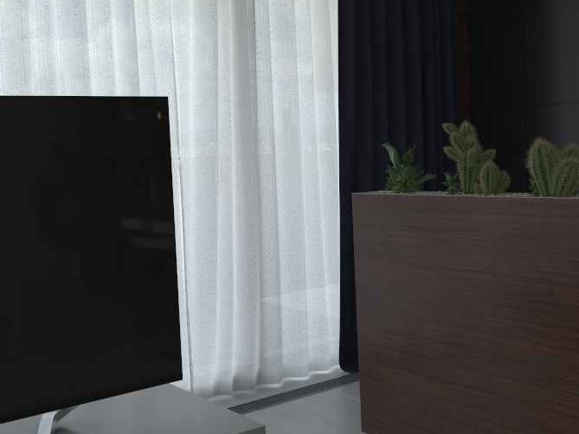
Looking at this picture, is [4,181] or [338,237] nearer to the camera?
[4,181]

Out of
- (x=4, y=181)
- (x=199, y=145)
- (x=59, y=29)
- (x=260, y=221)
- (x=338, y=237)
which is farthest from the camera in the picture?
(x=338, y=237)

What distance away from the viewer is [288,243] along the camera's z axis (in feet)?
12.5

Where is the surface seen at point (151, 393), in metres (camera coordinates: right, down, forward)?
(-0.37, 0.48, 2.07)

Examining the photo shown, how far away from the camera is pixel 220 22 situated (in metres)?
3.51

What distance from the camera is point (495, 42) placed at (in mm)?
4270

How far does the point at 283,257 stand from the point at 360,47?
1172 mm

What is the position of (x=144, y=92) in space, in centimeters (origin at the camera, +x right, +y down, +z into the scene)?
(-63, -54, 328)

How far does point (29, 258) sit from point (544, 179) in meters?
1.58

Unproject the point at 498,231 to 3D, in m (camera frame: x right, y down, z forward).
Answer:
(0.68, 0.05, 2.54)

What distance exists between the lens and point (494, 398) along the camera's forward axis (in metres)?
2.61

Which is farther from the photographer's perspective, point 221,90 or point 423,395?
point 221,90

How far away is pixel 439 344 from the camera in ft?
9.11

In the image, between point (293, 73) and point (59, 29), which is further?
point (293, 73)

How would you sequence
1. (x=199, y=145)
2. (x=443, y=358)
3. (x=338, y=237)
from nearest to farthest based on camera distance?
(x=443, y=358), (x=199, y=145), (x=338, y=237)

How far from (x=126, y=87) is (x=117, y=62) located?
12 centimetres

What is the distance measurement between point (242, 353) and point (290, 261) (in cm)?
51

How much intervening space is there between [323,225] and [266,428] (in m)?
1.17

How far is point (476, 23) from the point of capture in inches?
171

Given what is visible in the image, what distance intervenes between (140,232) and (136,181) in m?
0.12

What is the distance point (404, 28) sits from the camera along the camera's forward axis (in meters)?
4.21

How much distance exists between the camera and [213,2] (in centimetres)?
340

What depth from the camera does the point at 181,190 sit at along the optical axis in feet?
11.1
